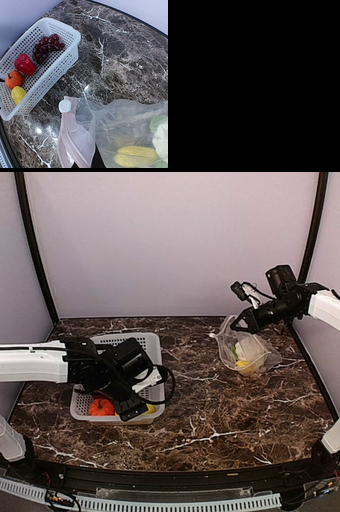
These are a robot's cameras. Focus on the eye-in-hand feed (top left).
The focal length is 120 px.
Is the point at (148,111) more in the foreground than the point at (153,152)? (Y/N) N
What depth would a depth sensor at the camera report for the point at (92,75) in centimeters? around 37.6 centimeters
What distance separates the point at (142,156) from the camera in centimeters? around 23.4 centimeters
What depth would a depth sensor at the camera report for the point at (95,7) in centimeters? around 51.1 centimeters
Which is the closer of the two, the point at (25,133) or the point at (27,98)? the point at (27,98)
